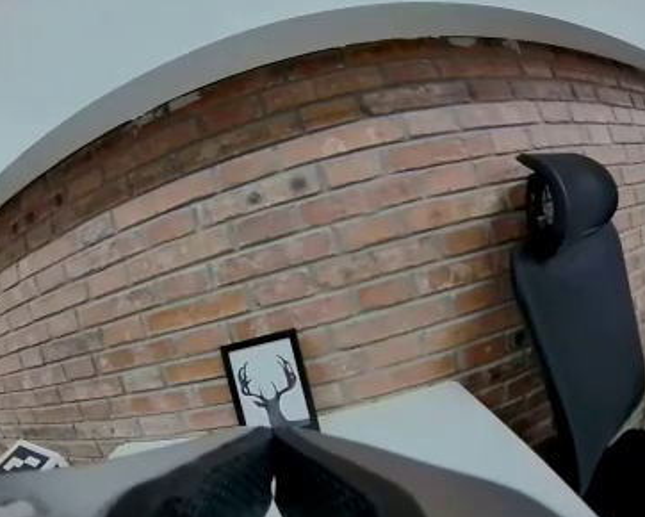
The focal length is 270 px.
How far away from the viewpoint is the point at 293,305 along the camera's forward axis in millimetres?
492

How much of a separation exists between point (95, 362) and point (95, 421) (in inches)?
7.08

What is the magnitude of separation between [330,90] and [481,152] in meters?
0.323

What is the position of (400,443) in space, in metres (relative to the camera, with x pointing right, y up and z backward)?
(0.134, -0.290, -0.374)

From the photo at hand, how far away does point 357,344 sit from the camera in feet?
1.642

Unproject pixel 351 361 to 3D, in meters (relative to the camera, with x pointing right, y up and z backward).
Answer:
(0.060, -0.197, -0.501)

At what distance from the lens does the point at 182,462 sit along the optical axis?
6.2 cm

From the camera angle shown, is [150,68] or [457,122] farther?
[457,122]

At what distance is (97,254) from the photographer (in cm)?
46.2

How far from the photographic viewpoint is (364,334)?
19.75 inches

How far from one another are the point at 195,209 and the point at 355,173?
30.8 cm

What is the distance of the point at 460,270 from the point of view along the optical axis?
0.513 meters

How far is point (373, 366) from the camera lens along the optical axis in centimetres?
50.4

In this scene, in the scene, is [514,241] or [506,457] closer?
[506,457]

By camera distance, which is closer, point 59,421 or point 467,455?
point 467,455

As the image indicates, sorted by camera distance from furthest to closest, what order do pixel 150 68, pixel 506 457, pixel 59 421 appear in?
1. pixel 59 421
2. pixel 150 68
3. pixel 506 457

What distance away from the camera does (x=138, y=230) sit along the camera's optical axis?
1.541 ft

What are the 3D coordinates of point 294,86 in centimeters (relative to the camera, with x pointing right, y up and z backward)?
(-4.4, 33.6, -48.7)

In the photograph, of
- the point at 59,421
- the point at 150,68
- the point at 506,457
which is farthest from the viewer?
the point at 59,421

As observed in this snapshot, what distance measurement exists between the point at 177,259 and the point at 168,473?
1.604ft

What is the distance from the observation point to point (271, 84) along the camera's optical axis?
0.483m

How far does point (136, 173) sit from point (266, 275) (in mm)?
346

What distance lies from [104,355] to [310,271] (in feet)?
1.667
